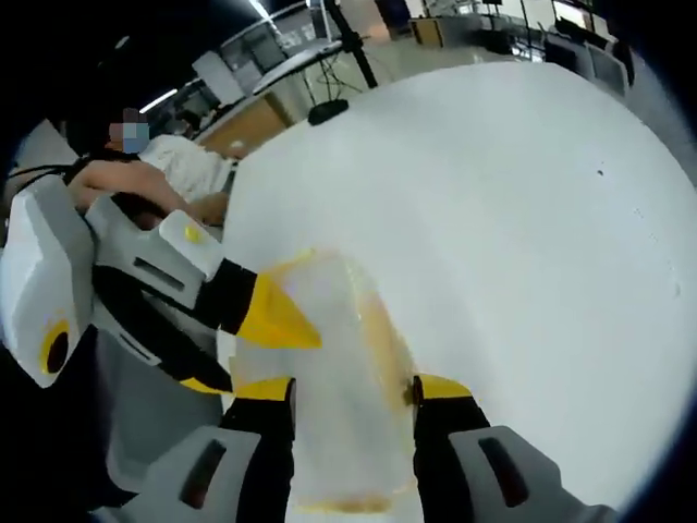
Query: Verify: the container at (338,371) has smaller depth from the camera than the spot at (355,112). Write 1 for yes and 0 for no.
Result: 1
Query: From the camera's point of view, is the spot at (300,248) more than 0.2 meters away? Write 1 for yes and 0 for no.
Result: 1
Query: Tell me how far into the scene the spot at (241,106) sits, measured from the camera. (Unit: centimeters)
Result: 136.5 centimeters
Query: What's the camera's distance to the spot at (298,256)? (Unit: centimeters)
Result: 26.6 centimeters
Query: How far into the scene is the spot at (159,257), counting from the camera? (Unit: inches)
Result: 2.6 inches
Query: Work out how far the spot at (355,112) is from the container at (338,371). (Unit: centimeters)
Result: 47.1 centimeters
